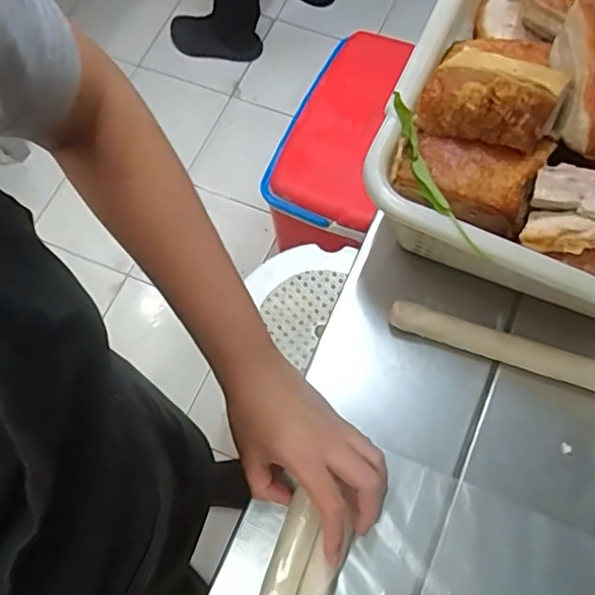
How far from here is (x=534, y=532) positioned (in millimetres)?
429

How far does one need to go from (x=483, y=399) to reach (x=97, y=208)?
0.34 m

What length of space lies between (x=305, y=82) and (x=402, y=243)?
121.8 cm

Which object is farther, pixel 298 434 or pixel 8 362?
pixel 298 434

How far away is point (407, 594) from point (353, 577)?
4.1cm

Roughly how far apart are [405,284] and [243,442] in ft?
0.70

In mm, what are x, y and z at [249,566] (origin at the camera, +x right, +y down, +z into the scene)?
(-38, 209, 426)

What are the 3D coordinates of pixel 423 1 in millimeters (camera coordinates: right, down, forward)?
(358, -840, 1697)

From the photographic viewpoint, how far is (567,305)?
0.50 metres

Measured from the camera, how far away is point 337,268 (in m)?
0.93

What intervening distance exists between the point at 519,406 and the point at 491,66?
0.864 feet

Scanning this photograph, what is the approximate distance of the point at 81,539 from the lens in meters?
0.31

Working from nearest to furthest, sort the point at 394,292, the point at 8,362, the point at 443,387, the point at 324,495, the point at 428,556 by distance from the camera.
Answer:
the point at 8,362 < the point at 324,495 < the point at 428,556 < the point at 443,387 < the point at 394,292

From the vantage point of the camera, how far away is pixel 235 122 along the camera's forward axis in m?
1.61

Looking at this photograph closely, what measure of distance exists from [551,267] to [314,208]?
71.1 cm

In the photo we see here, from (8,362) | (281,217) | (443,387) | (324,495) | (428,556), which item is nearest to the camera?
(8,362)

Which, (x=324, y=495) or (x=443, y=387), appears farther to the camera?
(x=443, y=387)

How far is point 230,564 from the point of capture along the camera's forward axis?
0.43 m

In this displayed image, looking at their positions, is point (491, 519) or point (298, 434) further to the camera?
point (491, 519)

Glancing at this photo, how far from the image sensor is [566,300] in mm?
495

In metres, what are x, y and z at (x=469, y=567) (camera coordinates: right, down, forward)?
(0.130, 0.205, 0.419)

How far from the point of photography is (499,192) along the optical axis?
413 millimetres

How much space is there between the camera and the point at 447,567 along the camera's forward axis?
419 millimetres
